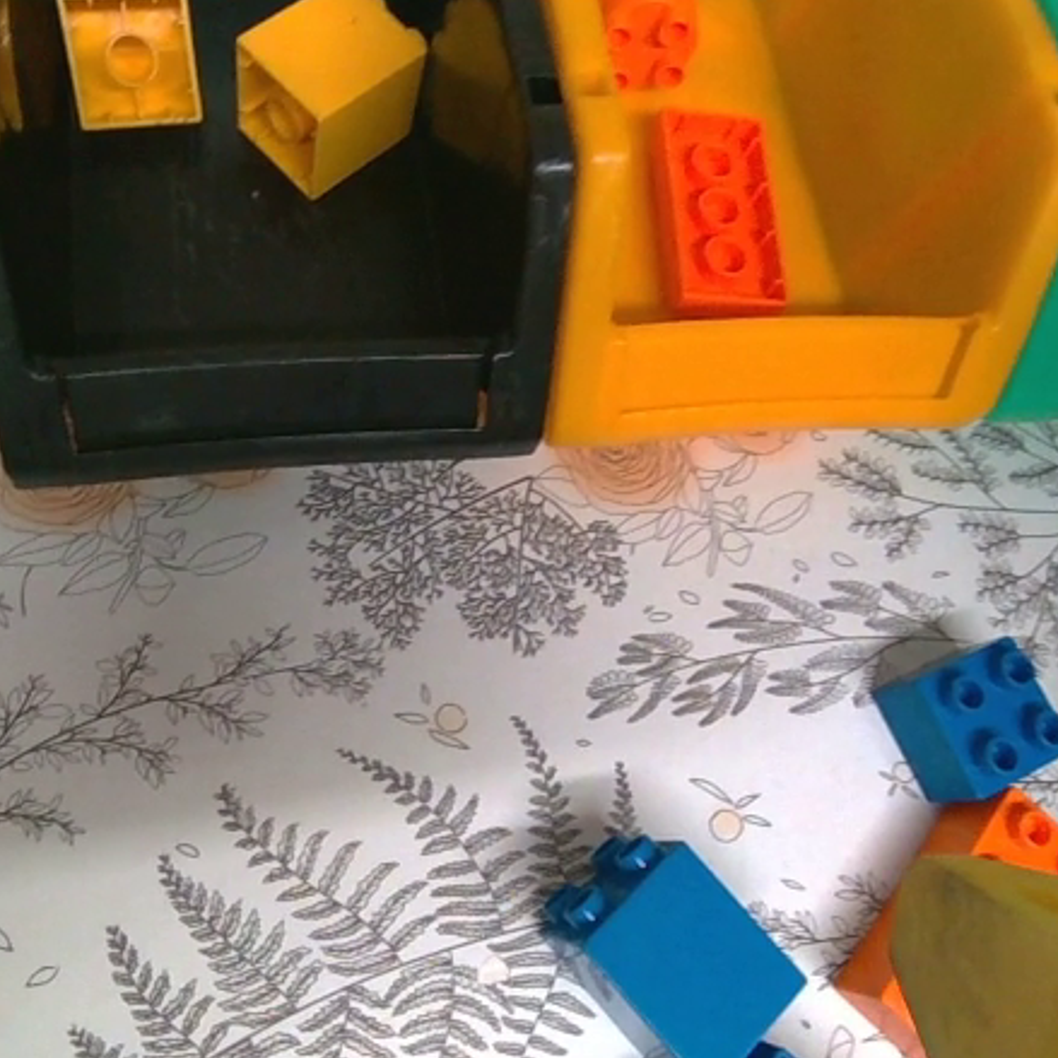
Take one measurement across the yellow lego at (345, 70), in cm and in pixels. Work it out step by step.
Actual span ≈ 5.1 cm
Opposite edges: (249, 136), (406, 29)
Span in pixels = √((406 − 249)² + (136 − 29)²) = 190 px
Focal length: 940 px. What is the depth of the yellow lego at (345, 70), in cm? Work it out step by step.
Depth = focal length × actual span ÷ span in pixels = 940 × 5.1 ÷ 190 = 25.2 cm
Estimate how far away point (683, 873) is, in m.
0.195
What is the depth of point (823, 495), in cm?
26.2
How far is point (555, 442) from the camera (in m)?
0.221
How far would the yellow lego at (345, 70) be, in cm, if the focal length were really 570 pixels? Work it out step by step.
Depth = focal length × actual span ÷ span in pixels = 570 × 5.1 ÷ 190 = 15.3 cm
